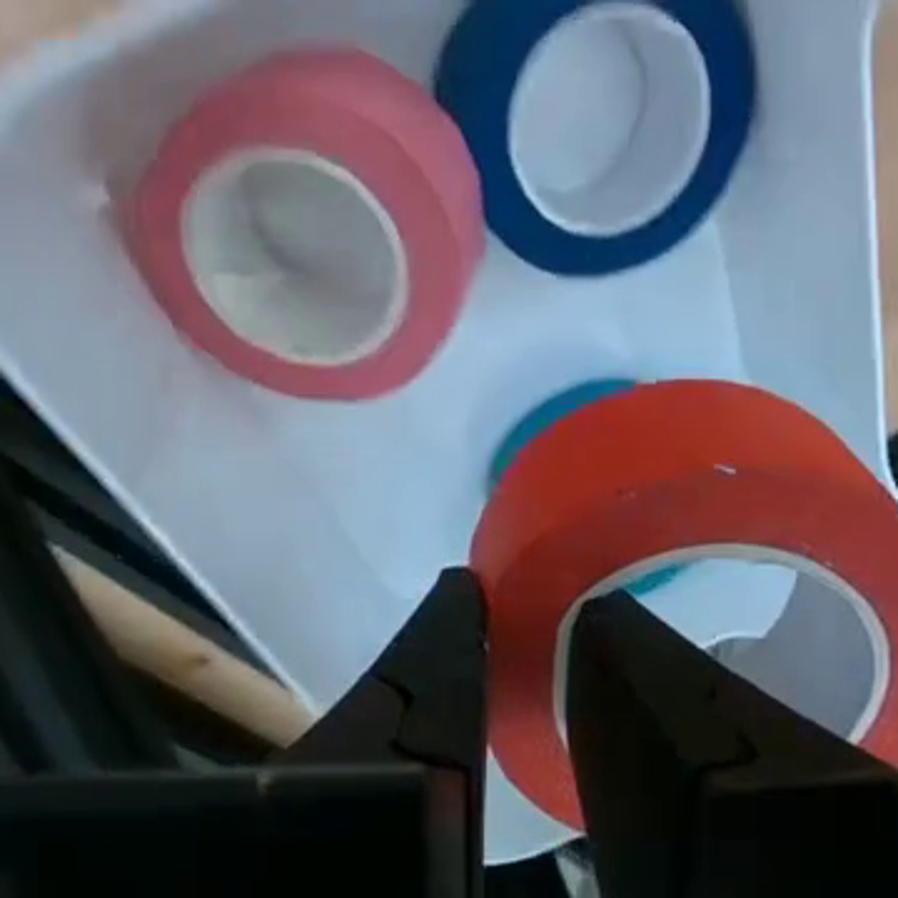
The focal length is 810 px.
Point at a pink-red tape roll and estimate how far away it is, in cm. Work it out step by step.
Position in the image: (323, 103)
Opposite edges: (172, 126), (457, 316)
Size in pixels = √((457 - 172)² + (316 - 126)²) = 343 px
Physical size ≈ 6.2 cm
Distance = focal length · physical size / size in pixels = 810 · 6.2 / 343 = 14.6 cm
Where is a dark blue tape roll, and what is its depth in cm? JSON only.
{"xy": [472, 91], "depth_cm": 15.7}
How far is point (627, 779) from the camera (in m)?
0.077
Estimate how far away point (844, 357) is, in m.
0.185
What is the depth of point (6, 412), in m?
0.181
